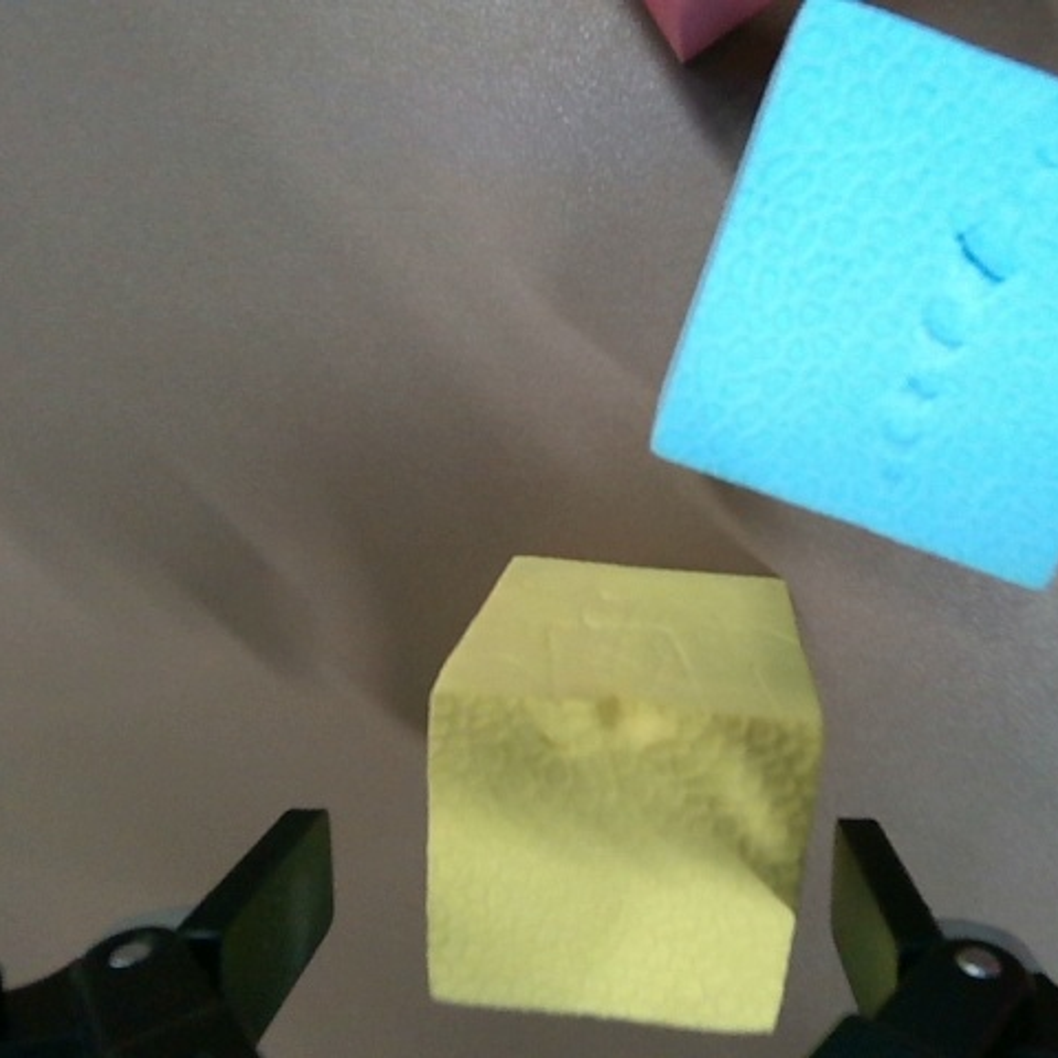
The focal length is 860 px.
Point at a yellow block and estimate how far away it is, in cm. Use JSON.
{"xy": [627, 715], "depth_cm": 12.7}
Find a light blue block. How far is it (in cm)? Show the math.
Pixel: (966, 254)
Edge pixels: (865, 524), (1038, 71)
Size in pixels = sqrt((1038 - 865)**2 + (524 - 71)**2) = 485 px
Physical size ~ 5.8 cm
Distance = focal length * physical size / size in pixels = 860 * 5.8 / 485 = 10.3 cm
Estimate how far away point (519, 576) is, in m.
0.175
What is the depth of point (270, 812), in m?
0.210
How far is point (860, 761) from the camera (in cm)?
19.6
